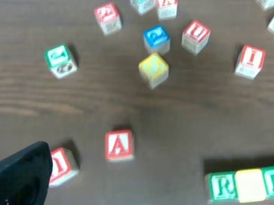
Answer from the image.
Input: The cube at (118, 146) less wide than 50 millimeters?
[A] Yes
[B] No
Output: A
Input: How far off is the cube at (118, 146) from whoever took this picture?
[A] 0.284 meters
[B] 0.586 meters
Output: A
